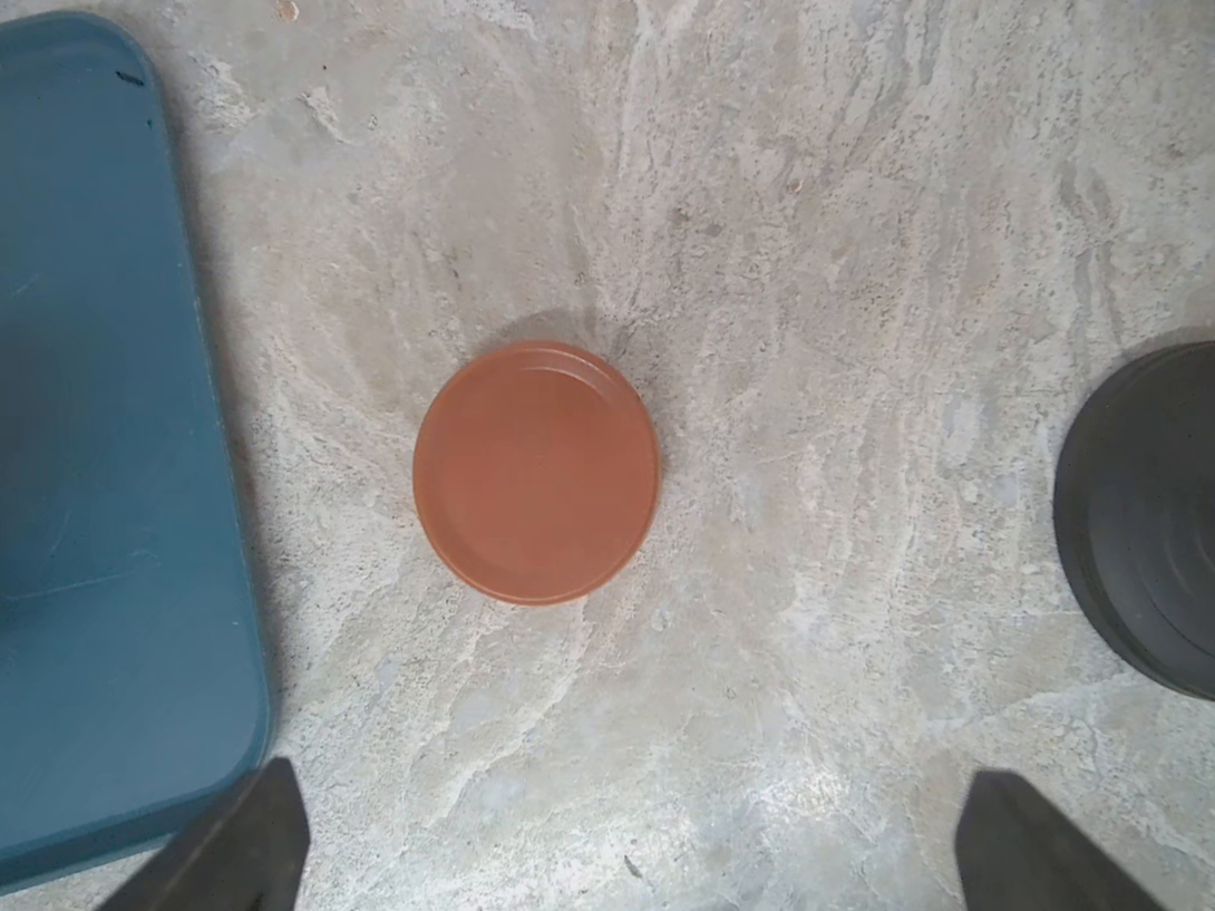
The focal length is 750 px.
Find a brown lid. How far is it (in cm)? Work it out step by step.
Position in the image: (535, 474)
Edges: (412, 473), (660, 473)
Size in the image = 660 - 412 = 248 px
Actual size ≈ 8.2 cm
Depth = focal length × actual size / size in the image = 750 × 8.2 / 248 = 24.8 cm
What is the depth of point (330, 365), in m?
0.27
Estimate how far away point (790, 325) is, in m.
0.27
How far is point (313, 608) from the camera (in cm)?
25.9
